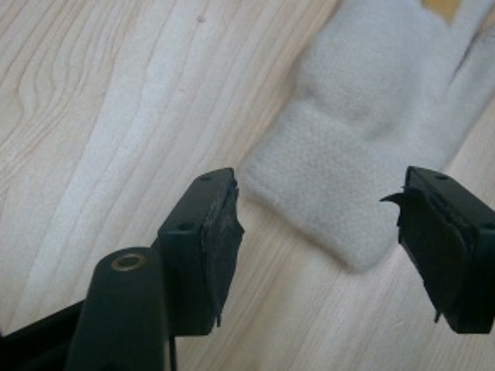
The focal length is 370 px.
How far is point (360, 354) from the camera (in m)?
0.17
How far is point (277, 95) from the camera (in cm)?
18.8
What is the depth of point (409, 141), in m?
0.18
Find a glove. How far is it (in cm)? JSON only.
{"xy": [380, 114], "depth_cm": 16.9}
